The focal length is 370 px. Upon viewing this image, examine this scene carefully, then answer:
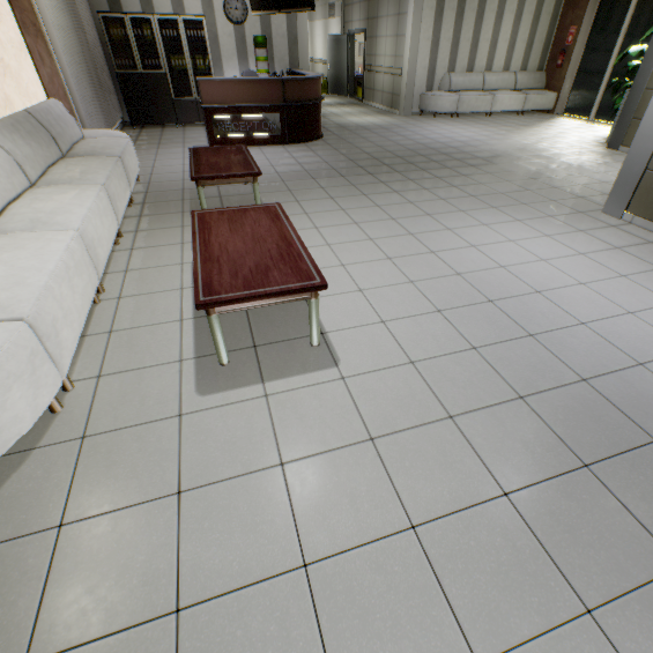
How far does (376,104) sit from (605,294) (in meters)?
12.7

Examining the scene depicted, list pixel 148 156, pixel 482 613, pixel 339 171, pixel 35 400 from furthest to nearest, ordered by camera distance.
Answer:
pixel 148 156, pixel 339 171, pixel 35 400, pixel 482 613

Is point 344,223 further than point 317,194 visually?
No

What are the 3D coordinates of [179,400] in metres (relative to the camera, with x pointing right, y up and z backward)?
(-0.89, -0.46, -2.28)

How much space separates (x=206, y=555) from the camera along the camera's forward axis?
1.57 meters

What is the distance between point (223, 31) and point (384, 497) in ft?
37.8

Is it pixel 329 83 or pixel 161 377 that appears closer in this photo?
pixel 161 377

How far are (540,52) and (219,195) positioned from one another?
12.6 metres

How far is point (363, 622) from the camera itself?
1.36 metres

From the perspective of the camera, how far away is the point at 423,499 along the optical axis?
68.1 inches

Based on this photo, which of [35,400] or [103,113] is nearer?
[35,400]

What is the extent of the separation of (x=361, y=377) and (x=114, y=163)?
161 inches

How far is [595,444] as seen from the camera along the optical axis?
6.39 ft

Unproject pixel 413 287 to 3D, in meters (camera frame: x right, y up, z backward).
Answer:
(0.79, 0.35, -3.32)

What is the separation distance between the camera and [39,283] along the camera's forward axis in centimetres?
223

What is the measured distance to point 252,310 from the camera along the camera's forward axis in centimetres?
306

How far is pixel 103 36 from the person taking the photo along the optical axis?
896 centimetres

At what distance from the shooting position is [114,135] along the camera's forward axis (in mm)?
5722

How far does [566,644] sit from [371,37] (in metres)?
16.0

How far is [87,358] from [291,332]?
4.60 ft

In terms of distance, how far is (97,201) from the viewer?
351 cm

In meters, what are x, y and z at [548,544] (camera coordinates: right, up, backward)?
(0.97, -0.96, -1.55)

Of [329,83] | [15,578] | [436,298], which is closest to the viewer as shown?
[15,578]
